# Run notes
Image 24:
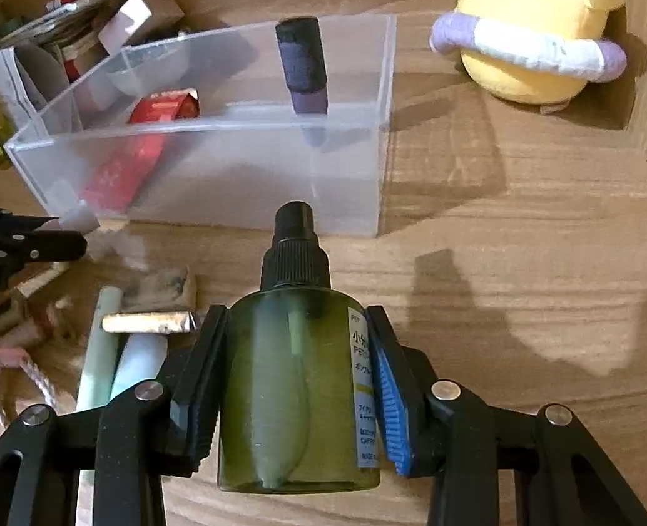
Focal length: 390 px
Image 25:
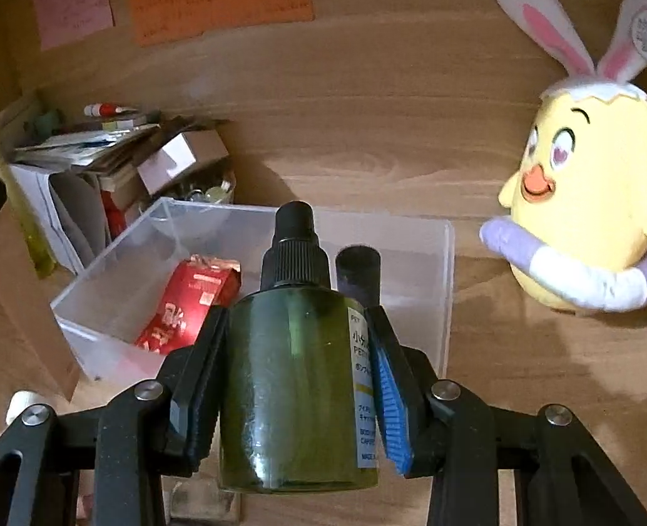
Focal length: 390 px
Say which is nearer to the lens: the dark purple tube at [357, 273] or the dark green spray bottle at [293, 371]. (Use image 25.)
the dark green spray bottle
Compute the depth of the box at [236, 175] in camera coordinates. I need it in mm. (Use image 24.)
187 mm
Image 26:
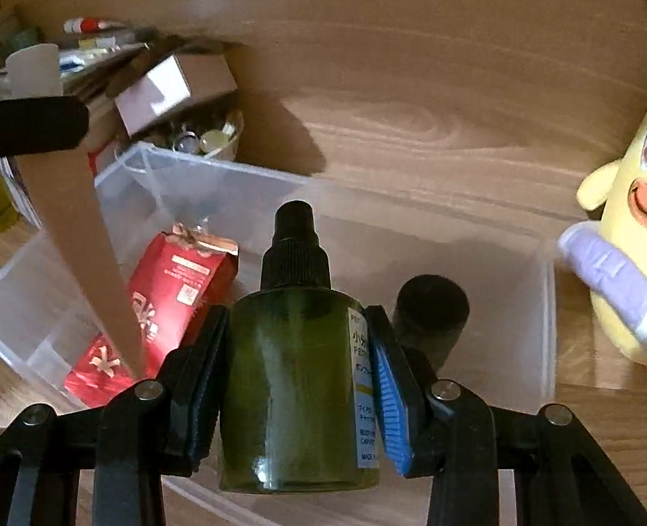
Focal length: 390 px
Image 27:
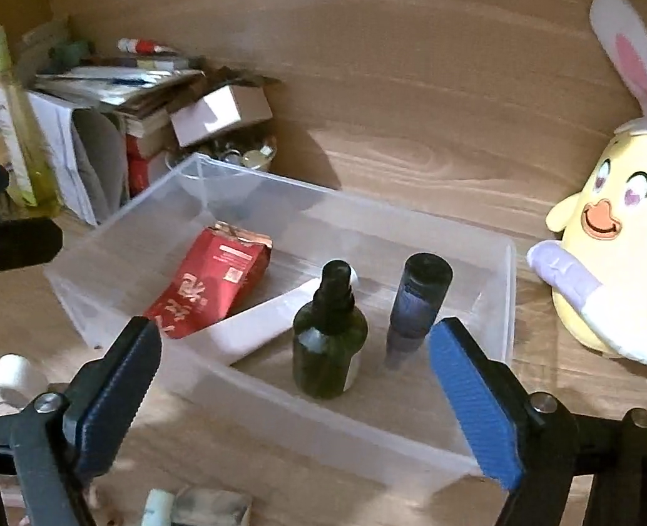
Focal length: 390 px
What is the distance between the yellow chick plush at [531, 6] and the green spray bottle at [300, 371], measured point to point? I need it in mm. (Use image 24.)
253 mm
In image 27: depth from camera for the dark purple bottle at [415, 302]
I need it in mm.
194 mm
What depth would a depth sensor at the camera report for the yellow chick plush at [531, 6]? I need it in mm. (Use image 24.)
183 mm
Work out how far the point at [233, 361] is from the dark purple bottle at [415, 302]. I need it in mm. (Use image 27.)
123 mm
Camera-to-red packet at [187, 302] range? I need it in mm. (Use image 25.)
305 mm
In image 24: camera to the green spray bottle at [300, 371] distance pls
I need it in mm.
87 mm
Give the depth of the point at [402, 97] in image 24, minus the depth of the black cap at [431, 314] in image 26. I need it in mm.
177 mm
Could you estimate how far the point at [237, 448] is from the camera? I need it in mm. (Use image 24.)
79 mm
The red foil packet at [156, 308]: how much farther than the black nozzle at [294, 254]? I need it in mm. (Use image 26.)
98 mm
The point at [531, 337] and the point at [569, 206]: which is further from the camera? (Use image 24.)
the point at [569, 206]
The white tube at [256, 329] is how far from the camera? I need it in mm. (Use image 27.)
256 mm
